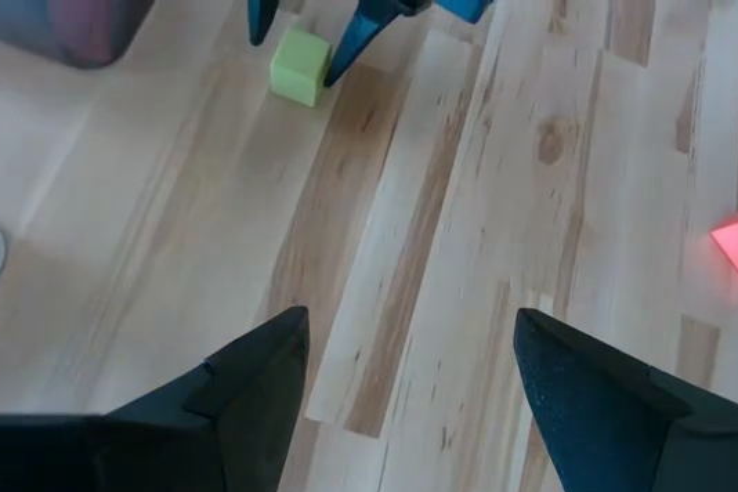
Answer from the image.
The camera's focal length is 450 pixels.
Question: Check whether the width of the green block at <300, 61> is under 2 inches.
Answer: Yep

